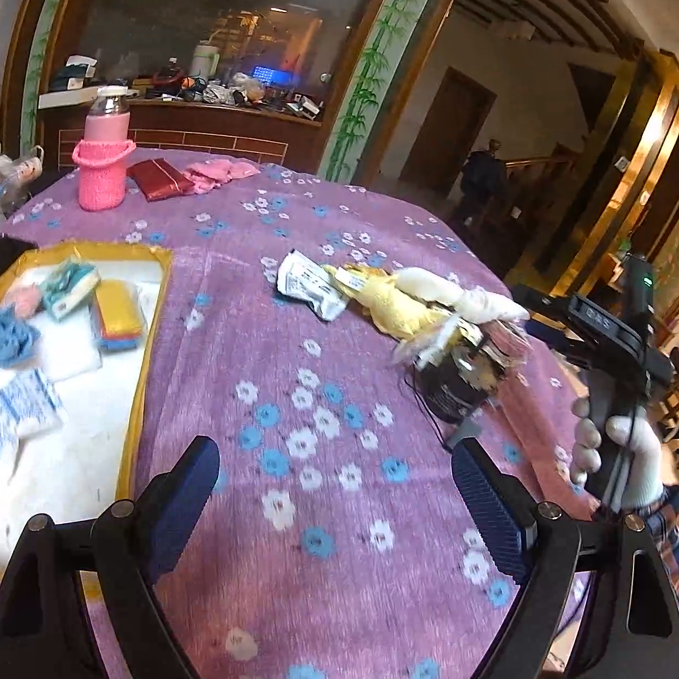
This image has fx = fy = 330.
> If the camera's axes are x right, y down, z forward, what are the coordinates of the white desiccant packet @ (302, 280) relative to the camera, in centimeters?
(-3.4, -7.1, 35.1)
